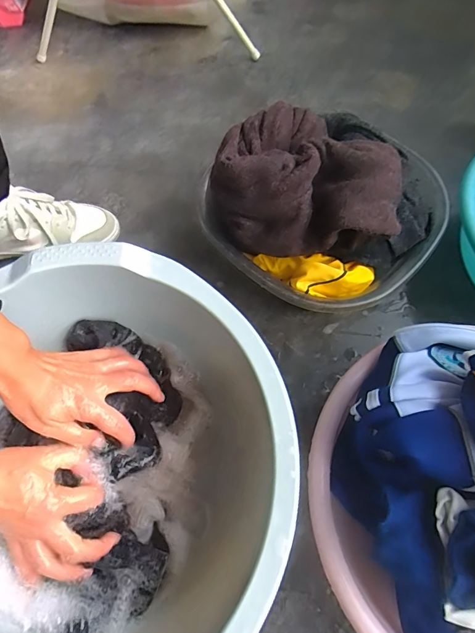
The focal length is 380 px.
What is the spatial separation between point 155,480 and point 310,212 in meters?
0.35

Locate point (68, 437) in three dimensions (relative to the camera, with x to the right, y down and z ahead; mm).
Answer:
(-162, 117, 364)

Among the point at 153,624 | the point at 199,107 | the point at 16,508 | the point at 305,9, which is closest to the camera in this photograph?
the point at 16,508

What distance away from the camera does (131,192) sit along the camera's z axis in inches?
24.78

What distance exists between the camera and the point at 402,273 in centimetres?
46.2

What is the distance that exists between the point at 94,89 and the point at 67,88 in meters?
0.06

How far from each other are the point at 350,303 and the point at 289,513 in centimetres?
24.5

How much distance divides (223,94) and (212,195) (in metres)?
0.39

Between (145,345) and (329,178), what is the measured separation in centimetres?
29.3

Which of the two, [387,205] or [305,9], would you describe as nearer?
[387,205]

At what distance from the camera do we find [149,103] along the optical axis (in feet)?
2.30

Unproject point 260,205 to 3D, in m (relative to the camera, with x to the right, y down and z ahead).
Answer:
(0.025, -0.123, 0.417)

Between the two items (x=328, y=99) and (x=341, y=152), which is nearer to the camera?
(x=341, y=152)

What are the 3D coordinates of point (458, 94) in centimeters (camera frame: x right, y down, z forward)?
(46.4, -46.5, 79.3)

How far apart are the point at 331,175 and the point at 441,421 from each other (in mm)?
277

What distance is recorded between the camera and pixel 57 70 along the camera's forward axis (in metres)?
0.74

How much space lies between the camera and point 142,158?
2.175ft

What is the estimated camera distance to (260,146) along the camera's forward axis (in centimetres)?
42.5

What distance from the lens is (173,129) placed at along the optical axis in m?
0.71

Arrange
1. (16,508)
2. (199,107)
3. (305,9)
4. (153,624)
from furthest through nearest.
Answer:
(305,9)
(199,107)
(153,624)
(16,508)

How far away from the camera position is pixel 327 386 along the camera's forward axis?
1.651 feet

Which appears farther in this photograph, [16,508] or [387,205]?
[387,205]

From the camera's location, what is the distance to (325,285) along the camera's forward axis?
45.5 cm
